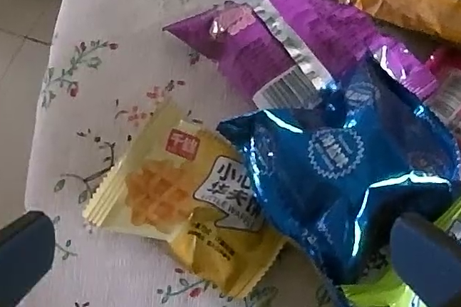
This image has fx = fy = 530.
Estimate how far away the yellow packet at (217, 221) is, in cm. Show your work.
True size ≈ 7.9 cm
Edge pixels: (122, 157), (274, 259)
Size in the image = √((274 − 122)² + (259 − 157)²) = 183 px
Depth = focal length × true size / size in the image = 530 × 7.9 / 183 = 22.9 cm
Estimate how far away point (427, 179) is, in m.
0.170
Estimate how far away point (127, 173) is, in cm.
22.8
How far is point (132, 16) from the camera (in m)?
0.298
